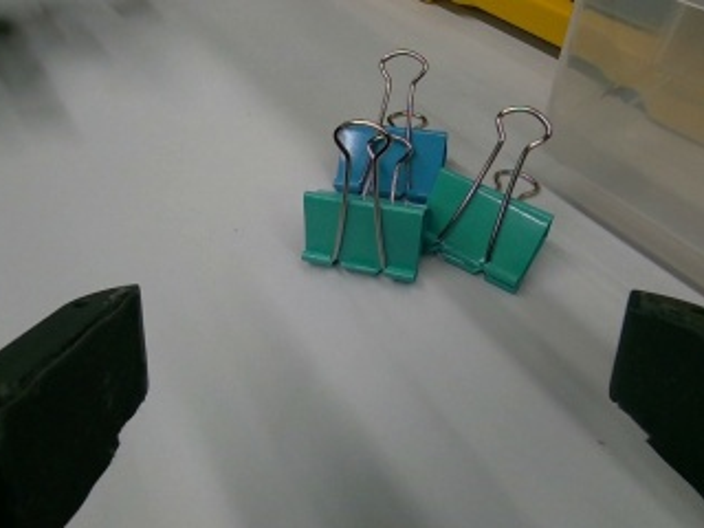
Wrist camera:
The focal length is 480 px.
**Looking at this photo, would you say the surface at x=174, y=311 is nearer to the camera than the surface at x=49, y=172?
Options: Yes | No**
Yes

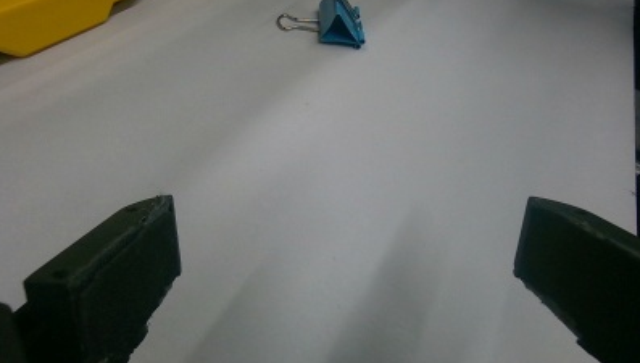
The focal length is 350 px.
**Looking at this photo, would you say the surface at x=168, y=39 is nearer to the camera than the surface at x=286, y=350?
Options: No | Yes**
No

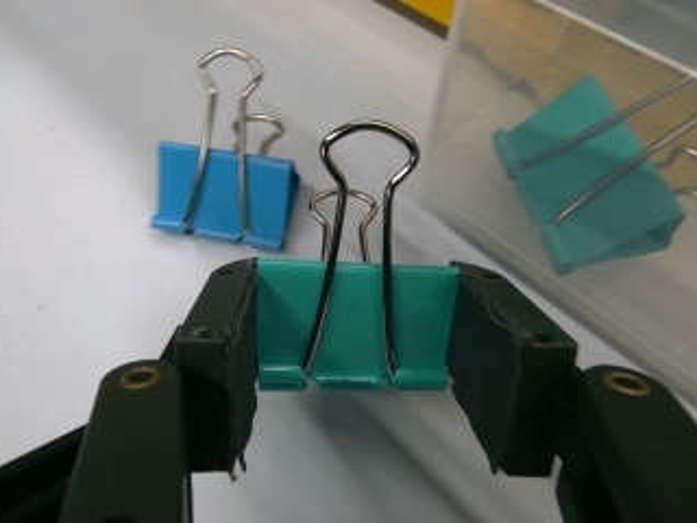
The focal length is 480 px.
**Looking at this photo, would you say the surface at x=147, y=208 is nearer to the camera than the surface at x=589, y=436?
Options: Yes | No**
No

